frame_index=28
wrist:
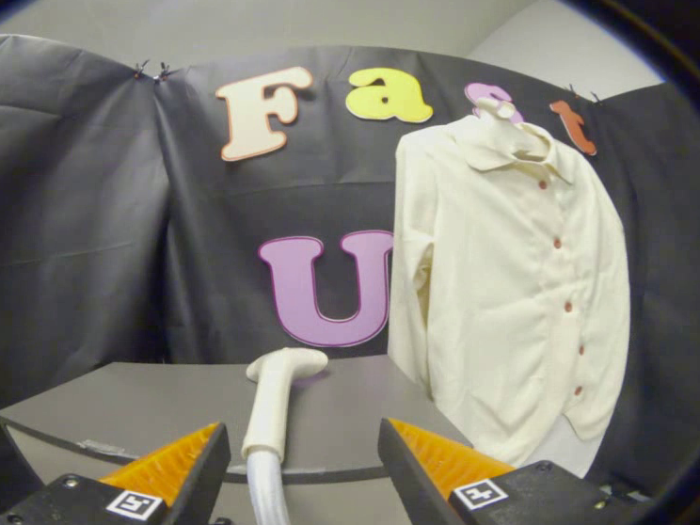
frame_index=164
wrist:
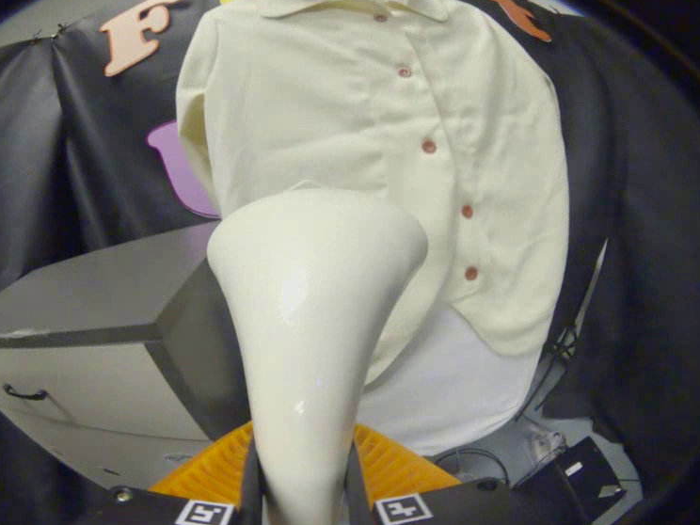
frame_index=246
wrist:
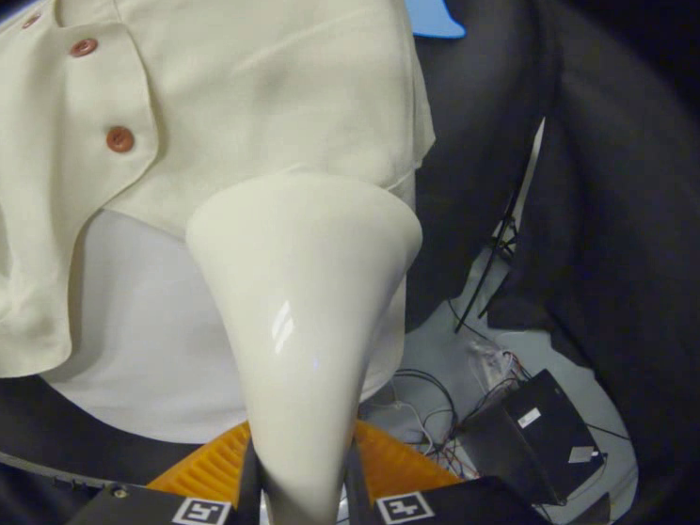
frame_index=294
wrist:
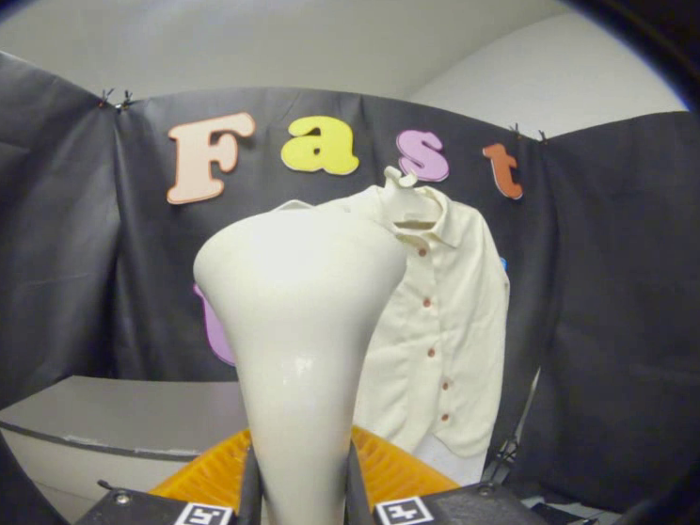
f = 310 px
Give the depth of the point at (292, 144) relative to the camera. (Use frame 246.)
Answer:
About 6.8 inches
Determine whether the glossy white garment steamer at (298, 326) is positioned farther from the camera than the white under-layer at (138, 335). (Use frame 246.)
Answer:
Nope
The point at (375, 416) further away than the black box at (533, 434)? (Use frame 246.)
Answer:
Yep
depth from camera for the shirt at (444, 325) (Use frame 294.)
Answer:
About 20.3 inches
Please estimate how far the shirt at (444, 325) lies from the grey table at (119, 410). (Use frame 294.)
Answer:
About 22.8 inches
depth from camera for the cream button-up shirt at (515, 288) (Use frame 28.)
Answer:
About 13.4 inches
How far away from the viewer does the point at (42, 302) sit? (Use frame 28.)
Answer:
About 13.5 inches
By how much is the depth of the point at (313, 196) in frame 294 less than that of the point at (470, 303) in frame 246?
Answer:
10.1 inches
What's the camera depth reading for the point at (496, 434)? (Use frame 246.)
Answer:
About 23.3 inches
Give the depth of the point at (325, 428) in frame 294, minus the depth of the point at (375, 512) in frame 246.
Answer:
1.6 inches
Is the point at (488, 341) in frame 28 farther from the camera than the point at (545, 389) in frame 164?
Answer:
Nope
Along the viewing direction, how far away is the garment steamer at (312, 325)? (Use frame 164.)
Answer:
About 4.1 inches
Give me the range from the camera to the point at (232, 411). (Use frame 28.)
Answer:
About 11.2 inches
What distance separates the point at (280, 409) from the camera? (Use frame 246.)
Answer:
About 3.8 inches
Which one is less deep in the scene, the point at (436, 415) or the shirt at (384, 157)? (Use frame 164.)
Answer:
The shirt at (384, 157)
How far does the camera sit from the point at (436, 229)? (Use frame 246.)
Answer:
About 27.4 inches
